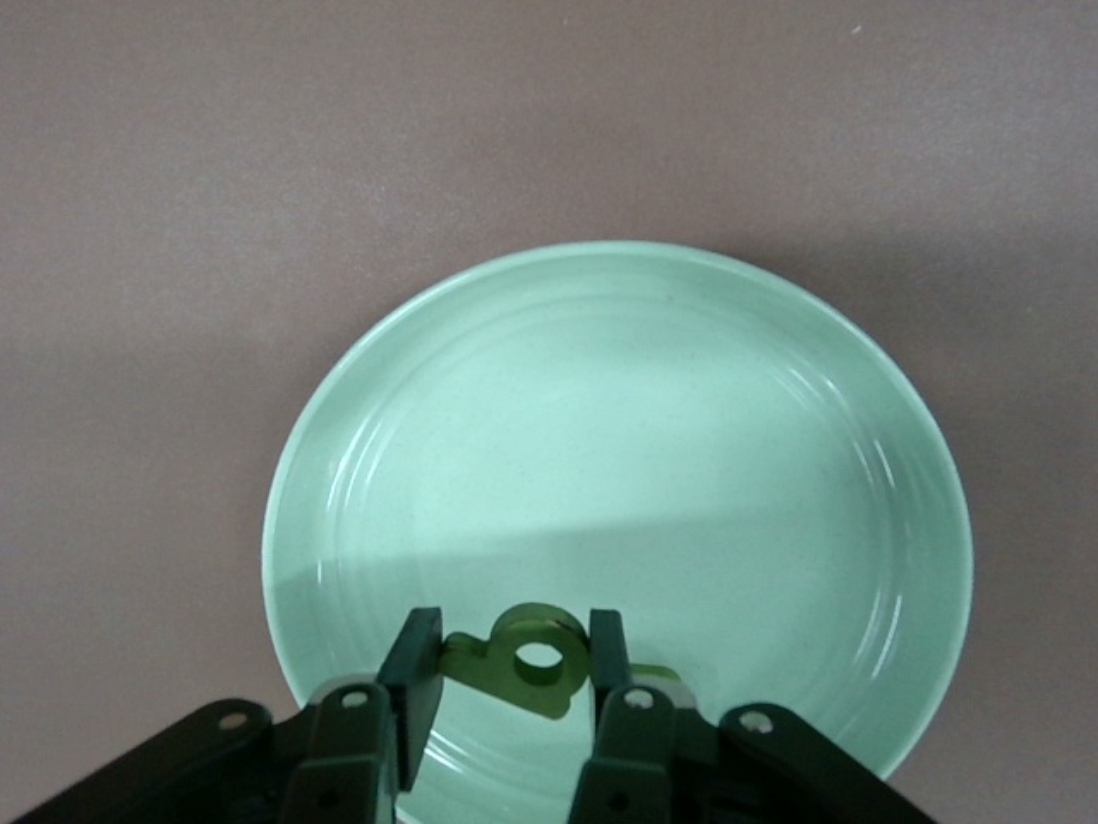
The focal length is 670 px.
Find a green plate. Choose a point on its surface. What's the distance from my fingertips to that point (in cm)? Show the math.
Where the fingertips would meet: pixel (512, 670), depth ≈ 16.4 cm
Green plate: pixel (642, 430), depth ≈ 20.0 cm
Ahead = object depth − fingertip depth = 20.0 − 16.4 = 3.6 cm
Right of the fingertips ≈ 3.7 cm
Down from the fingertips ≈ -5.9 cm
Distance = √(ahead² + right² + down²) = √(3.6² + 3.7² + (-5.9)²) = 7.8 cm
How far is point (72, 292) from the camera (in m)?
0.20
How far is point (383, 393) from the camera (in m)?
0.19
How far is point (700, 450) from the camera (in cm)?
20.1
